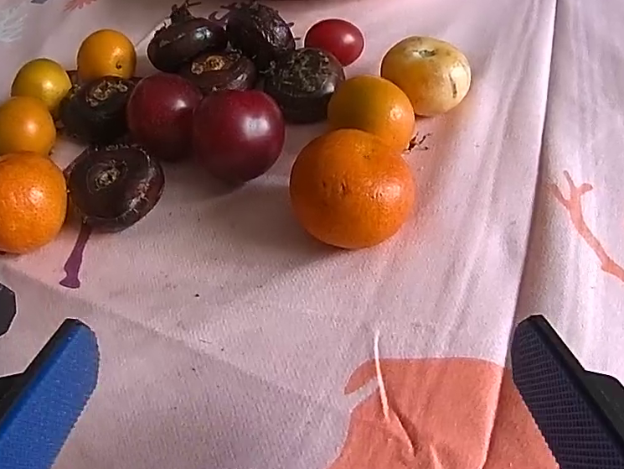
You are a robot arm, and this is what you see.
1. Which is it in the photo: is the small red tomato located at (334, 35) up or down from the big orange located at (353, 190)?
up
2. Which way, closer to the camera or farther from it, must the small red tomato located at (334, 35) be carried to arrive at the big orange located at (353, 190)?
closer
3. Is a finger opening of 2cm too small for the big orange located at (353, 190)? Reply YES or NO.
YES
